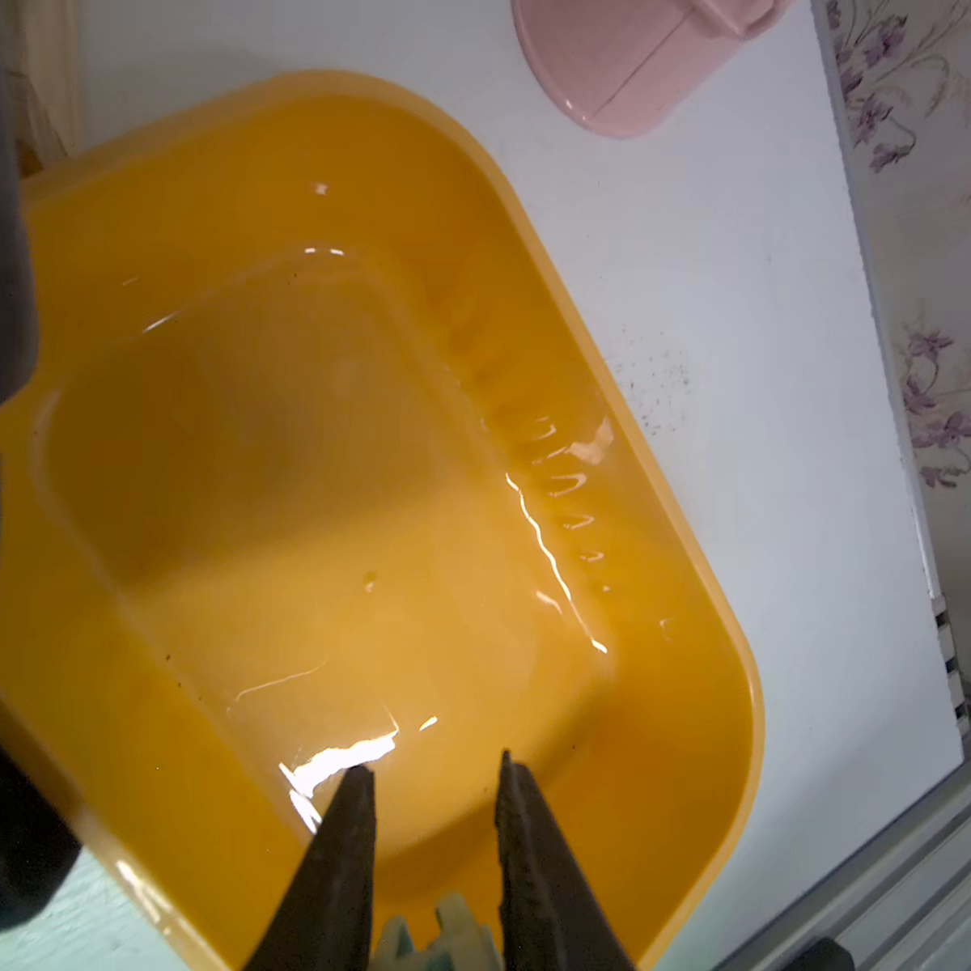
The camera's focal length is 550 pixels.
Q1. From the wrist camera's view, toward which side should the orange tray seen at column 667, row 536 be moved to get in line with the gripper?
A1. left

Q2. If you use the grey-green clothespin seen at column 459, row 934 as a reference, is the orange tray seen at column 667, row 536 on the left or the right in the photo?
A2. right

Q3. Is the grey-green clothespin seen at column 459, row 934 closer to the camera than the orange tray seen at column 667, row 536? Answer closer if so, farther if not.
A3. closer

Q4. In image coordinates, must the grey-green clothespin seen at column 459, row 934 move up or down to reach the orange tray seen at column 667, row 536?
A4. up

